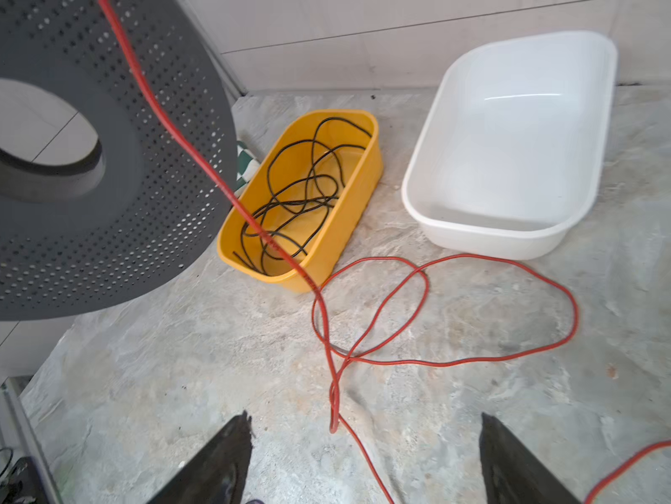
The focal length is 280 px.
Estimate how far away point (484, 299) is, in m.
0.283
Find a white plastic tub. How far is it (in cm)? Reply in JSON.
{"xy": [504, 174], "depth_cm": 33.0}
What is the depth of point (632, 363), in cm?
22.2
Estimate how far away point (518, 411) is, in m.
0.236
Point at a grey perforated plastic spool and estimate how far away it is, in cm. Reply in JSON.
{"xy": [71, 256], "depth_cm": 16.6}
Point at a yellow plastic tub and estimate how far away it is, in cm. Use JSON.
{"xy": [361, 163], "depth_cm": 33.1}
